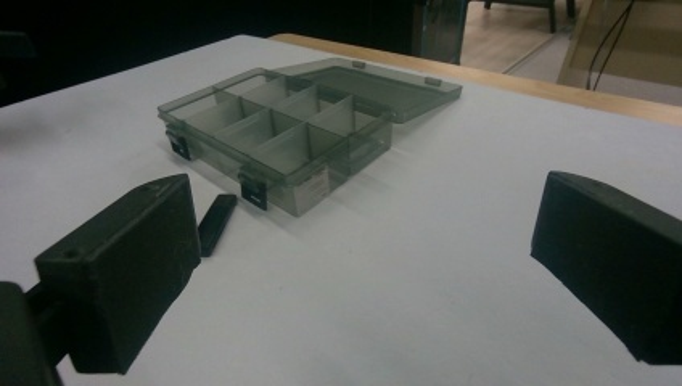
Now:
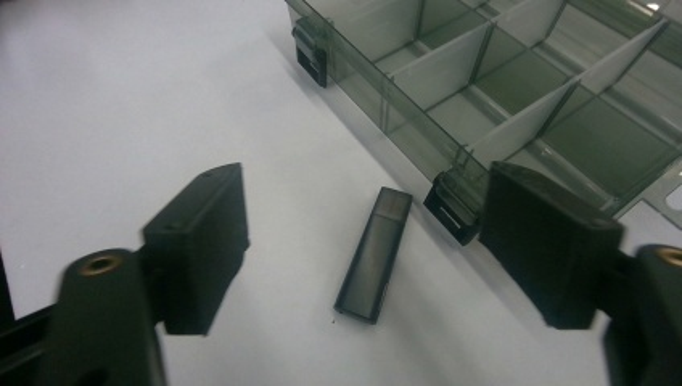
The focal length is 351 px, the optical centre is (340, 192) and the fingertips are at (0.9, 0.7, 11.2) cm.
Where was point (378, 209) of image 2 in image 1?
[214, 203]
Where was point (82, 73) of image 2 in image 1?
[24, 180]
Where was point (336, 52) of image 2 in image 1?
[191, 136]
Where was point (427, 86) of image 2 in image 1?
[243, 142]
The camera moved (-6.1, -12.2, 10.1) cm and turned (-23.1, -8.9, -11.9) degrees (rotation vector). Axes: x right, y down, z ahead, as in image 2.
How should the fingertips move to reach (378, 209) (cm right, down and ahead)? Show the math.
Same point in image 1: (214, 203)
Lens distortion: small
With the camera's turn undone = (214, 203) rotated by (23.1, 8.9, 11.9) degrees = (281, 36)
Parallax in y = 36 − 209 = -173 px
Pixels from centre = 36 − 192 = -156 px
Depth = (focal length × move down − pixels from centre × move ahead) ÷ parallax = (351 × (-12.2) − (-156) × 10.1) ÷ (-173) = (-4282.2 − (-1575.6)) ÷ (-173) = -2706.6 ÷ (-173) = 15.6 cm
Right of the camera = (x − centre x) × depth ÷ focal length = (378 − 340) × 15.6 ÷ 351 = 1.7 cm
Down from the camera = (y − centre y) × depth ÷ focal length = (209 − 192) × 15.6 ÷ 351 = 0.8 cm
From the fingertips = (right, down, depth) − fingertips = (1.7, 0.8, 15.6) − (0.9, 0.7, 11.2) = (0.8, 0.1, 4.4) cm
Is that point where the fingertips would close? no
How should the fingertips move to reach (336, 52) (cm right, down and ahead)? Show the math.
Same point in image 1: (191, 136)
Lens distortion: small
With the camera's turn undone = (191, 136) rotated by (23.1, 8.9, 11.9) degrees = (264, -50)
Parallax in y = -50 − 52 = -102 px
Pixels from centre = -50 − 192 = -242 px
Depth = (focal length × move down − pixels from centre × move ahead) ÷ parallax = (351 × (-12.2) − (-242) × 10.1) ÷ (-102) = (-4282.2 − (-2444.2)) ÷ (-102) = -1838 ÷ (-102) = 18.0 cm
Right of the camera = (x − centre x) × depth ÷ focal length = (336 − 340) × 18.0 ÷ 351 = -0.2 cm
Down from the camera = (y − centre y) × depth ÷ focal length = (52 − 192) × 18.0 ÷ 351 = -7.2 cm
From the fingertips = (right, down, depth) − fingertips = (-0.2, -7.2, 18.0) − (0.9, 0.7, 11.2) = (-1.1, -7.9, 6.8) cm
Is that point where the fingertips would close? no
